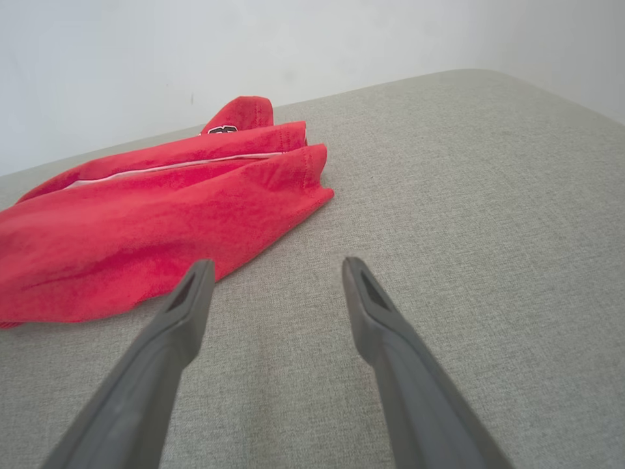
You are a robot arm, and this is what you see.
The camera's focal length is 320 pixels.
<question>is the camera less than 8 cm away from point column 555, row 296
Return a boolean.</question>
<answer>False</answer>
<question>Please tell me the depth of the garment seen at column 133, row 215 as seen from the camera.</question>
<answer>Around 19 cm</answer>
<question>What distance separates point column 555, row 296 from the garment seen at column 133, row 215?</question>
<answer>Around 25 cm</answer>
